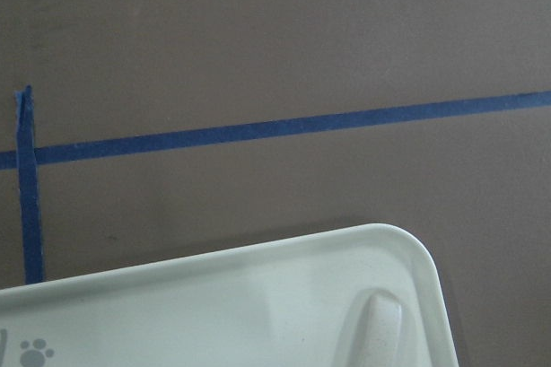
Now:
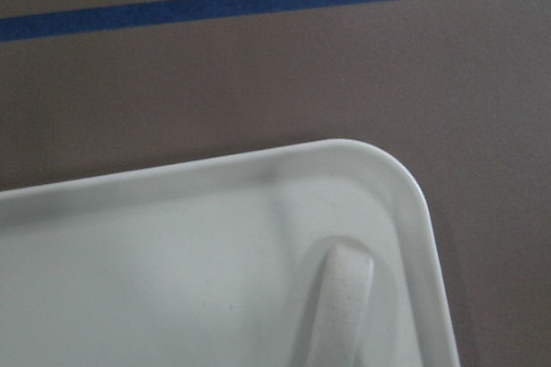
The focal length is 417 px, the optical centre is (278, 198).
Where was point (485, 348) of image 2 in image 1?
[477, 366]
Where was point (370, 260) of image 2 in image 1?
[399, 305]
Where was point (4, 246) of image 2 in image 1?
[144, 299]
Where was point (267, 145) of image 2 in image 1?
[324, 224]
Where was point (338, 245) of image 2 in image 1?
[377, 295]
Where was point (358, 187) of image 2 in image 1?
[387, 254]
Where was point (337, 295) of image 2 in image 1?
[376, 330]
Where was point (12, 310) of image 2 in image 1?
[151, 346]
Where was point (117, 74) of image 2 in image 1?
[219, 176]
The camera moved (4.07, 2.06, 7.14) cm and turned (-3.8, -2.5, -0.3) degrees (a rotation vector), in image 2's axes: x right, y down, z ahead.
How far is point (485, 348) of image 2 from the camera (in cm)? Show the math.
Match in image 1: (477, 366)
Lens distortion: small
With the camera's turn undone = (477, 366) rotated by (3.8, 2.5, 0.3) degrees = (494, 339)
Shift in x = 494 - 485 = 9 px, too small to triangulate
Depth ≈ 16.5 cm
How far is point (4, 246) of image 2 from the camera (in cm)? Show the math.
Match in image 1: (144, 299)
Lens distortion: small
With the camera's turn undone = (144, 299) rotated by (3.8, 2.5, 0.3) degrees = (165, 268)
Shift in x = 165 - 4 = 161 px
Pixels from centre = 165 - 278 = -113 px
Depth = (focal length × move right - pixels from centre × move ahead) / shift = (417 × 4.07 - (-113) × 7.14) / 161 = (1697.19 - (-806.82)) / 161 = 2504.01 / 161 = 15.6 cm
